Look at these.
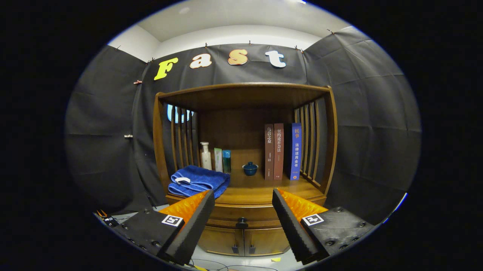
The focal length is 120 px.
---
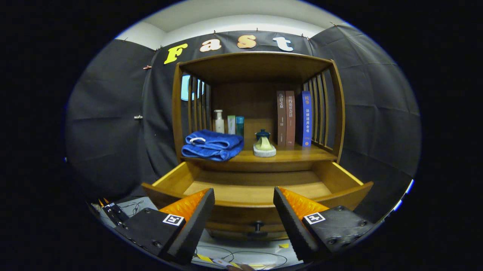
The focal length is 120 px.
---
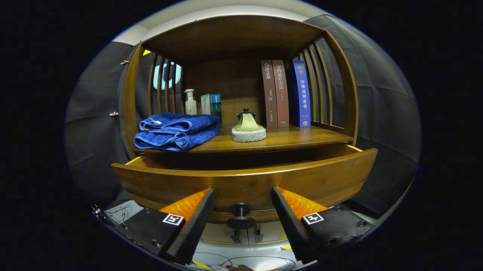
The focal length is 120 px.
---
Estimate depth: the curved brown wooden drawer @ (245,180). Approximately 131 mm
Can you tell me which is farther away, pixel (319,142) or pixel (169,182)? Pixel (319,142)
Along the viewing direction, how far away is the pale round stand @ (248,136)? Approximately 234 mm
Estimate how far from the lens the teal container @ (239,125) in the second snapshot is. Approximately 570 mm
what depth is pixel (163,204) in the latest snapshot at Approximately 143 mm
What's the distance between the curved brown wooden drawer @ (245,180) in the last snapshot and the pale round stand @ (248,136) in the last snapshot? Approximately 120 mm
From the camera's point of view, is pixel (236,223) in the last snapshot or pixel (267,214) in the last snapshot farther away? Pixel (267,214) in the last snapshot
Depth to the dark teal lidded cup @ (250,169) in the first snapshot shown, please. Approximately 530 mm
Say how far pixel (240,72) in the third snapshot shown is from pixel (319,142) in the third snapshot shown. Approximately 473 mm
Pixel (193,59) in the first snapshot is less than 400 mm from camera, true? No
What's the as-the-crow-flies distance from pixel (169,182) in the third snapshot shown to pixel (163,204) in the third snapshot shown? Approximately 65 mm
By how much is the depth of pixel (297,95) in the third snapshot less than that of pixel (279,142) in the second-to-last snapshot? 173 mm
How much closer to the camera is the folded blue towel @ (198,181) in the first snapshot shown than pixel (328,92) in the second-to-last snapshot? 399 mm
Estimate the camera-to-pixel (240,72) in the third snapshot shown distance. Approximately 477 mm
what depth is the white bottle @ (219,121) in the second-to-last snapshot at Approximately 575 mm
